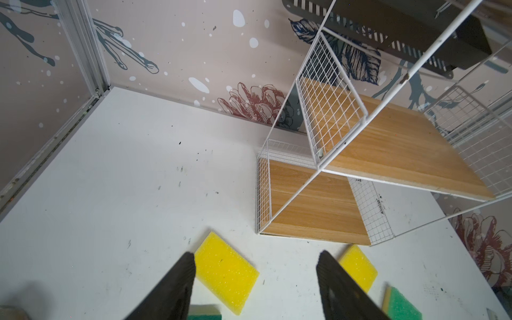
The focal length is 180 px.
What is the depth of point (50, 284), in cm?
25.9
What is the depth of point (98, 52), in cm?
46.9
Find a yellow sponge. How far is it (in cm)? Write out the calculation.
Location: (224, 271)
Opposite edges: (197, 249), (249, 294)
Apparent size = √((249 − 197)² + (294 − 249)²) = 69 px
Real size ≈ 11.3 cm
Distance from the camera = focal length × real size / apparent size = 180 × 11.3 / 69 = 29.5 cm
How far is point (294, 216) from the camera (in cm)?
42.4
